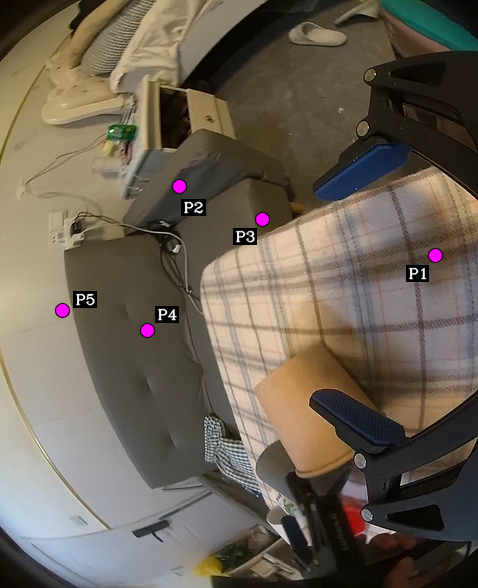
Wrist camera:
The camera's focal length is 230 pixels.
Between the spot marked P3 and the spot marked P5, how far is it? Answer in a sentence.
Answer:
I get 83.1 centimeters.
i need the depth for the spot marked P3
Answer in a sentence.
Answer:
I'd say 53.7 centimeters.
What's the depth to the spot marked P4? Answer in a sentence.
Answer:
The depth is 79.2 centimeters.
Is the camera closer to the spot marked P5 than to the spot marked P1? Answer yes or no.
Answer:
no
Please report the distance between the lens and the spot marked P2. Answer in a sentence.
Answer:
It's about 52.8 centimeters away.
